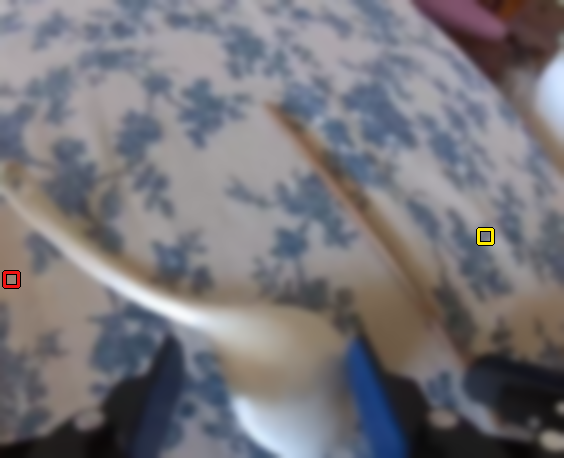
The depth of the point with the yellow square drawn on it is 0.212 m.
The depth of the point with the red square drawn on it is 0.124 m.
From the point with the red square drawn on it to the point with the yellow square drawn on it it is 0.244 m.
